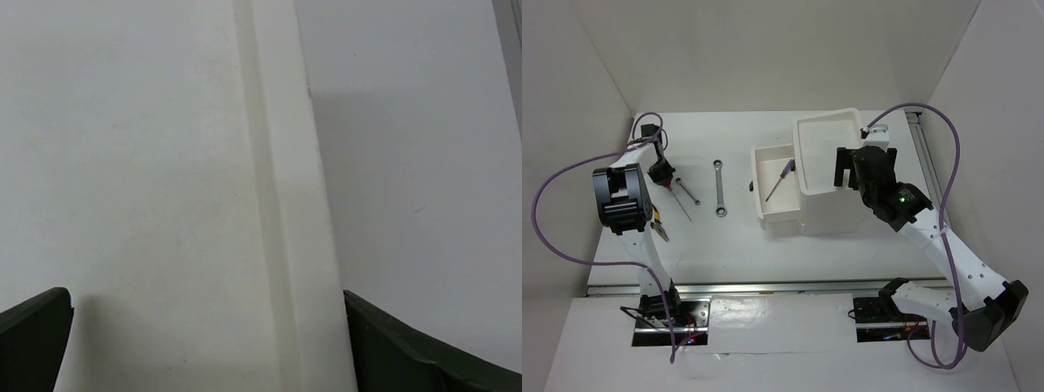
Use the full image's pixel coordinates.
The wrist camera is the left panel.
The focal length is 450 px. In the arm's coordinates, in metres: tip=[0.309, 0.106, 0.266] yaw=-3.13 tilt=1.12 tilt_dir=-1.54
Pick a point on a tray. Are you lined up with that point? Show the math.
Tray: at (281, 223)
Spot straight below the gripper: (200, 303)
Gap right in the picture ≈ 0.026 m
Gap up in the picture ≈ 0.021 m
Picture right, in the arm's axes = (cos(yaw), sin(yaw)) = (cos(-3.13), sin(-3.13)) = (-1.000, -0.012)
Picture up, in the arm's axes = (-sin(yaw), cos(yaw)) = (0.012, -1.000)
Move = gap right × picture right + gap up × picture up = 0.026 × (-1.000, -0.012) + 0.021 × (0.012, -1.000) = (-0.026, -0.021) m
Goal = tip + move = (0.309, 0.106) + (-0.026, -0.021) = (0.283, 0.085) m
Distance to move = √((-0.026)² + (-0.021)²) = 0.033 m
Lined up (within 0.02 m)? 0.033 ≥ 0.02, so no
